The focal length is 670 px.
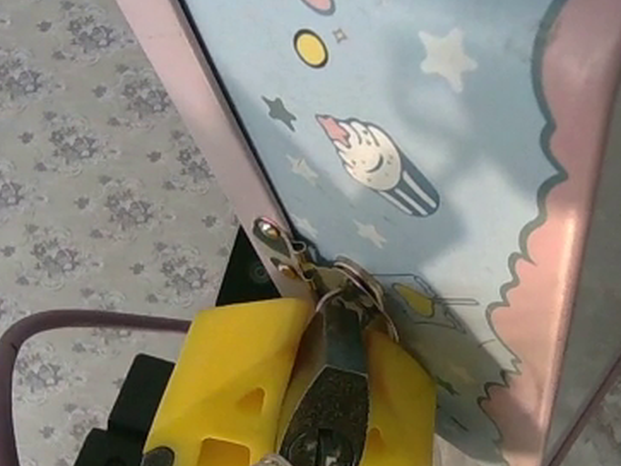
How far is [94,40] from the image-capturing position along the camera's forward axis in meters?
0.699

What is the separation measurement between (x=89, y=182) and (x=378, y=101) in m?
0.652

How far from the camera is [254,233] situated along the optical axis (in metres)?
0.135

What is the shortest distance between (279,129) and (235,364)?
5.0 centimetres

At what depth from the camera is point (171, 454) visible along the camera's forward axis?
127 mm

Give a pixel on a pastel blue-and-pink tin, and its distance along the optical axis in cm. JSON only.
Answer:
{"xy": [455, 47], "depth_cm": 6.4}

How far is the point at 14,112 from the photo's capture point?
68.6cm

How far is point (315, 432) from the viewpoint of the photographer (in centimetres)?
10.0

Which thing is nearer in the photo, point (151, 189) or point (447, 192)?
point (447, 192)

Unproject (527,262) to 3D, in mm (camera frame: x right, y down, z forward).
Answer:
(27, 4, 82)

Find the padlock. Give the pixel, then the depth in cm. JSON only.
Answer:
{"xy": [334, 381], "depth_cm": 10.1}

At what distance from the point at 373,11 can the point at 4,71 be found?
71.2 cm

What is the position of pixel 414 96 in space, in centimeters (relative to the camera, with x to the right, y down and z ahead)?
(1.1, -1.5, 7.3)

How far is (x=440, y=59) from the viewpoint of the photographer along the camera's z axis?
0.066 m

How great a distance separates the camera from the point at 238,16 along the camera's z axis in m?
0.081

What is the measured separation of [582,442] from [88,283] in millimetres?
523

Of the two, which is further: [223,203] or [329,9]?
[223,203]

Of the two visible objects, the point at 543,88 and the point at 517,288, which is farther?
the point at 517,288

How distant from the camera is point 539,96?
0.062 m
